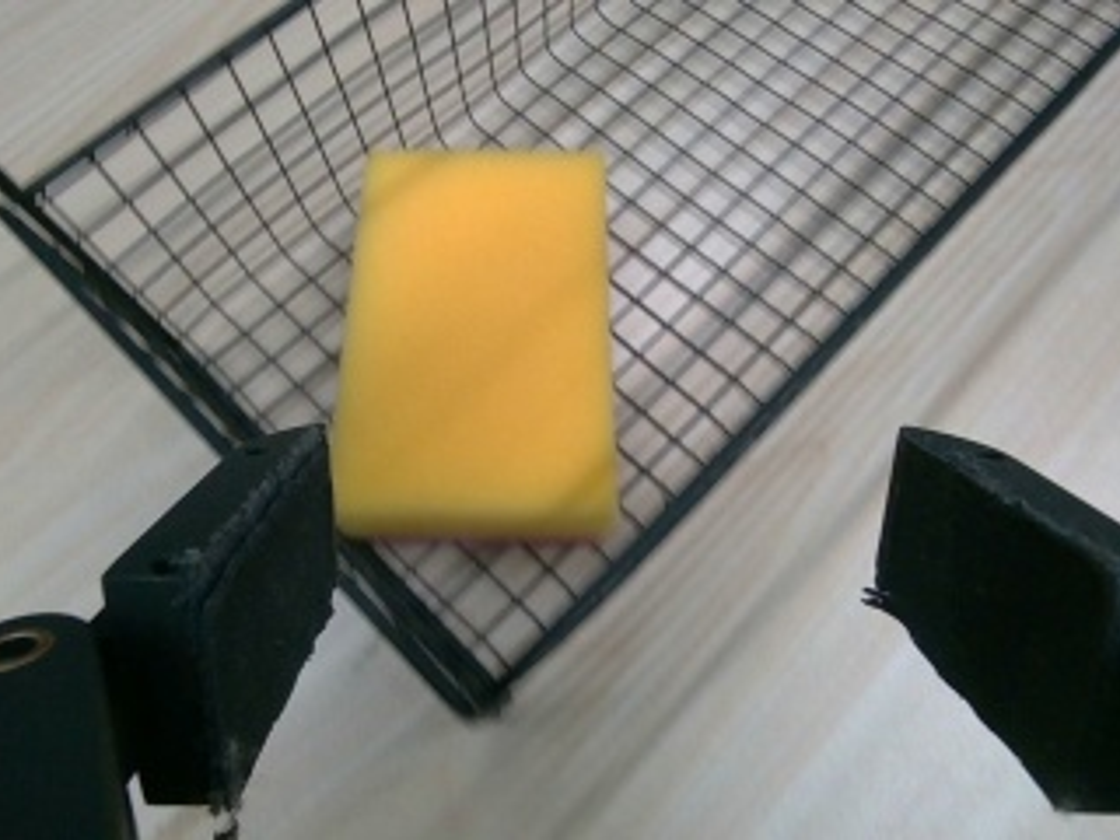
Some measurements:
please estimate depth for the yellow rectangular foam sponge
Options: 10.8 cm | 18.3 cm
18.3 cm
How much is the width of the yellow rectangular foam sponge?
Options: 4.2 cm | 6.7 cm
6.7 cm
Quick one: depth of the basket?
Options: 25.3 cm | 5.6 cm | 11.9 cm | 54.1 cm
25.3 cm
